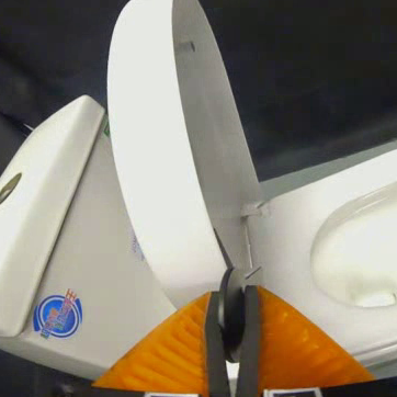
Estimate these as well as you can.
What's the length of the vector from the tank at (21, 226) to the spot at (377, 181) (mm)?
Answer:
approximately 421 millimetres
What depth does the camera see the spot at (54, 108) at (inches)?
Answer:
approximately 41.0 inches
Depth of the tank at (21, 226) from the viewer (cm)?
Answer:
approximately 26.9 centimetres
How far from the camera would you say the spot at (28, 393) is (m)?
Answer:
approximately 0.777 metres
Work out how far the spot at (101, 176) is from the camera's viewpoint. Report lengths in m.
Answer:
approximately 0.402 metres
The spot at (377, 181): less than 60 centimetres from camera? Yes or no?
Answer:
yes
